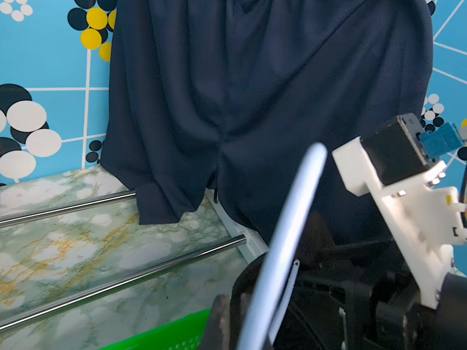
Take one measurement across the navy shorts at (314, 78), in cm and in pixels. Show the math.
Real span ≈ 43.6 cm
Endpoints: (111, 59), (425, 89)
Span in the image = √((425 - 111)² + (89 - 59)²) = 315 px
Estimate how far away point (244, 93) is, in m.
0.36
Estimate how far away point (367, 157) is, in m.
0.15
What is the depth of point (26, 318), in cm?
34.3
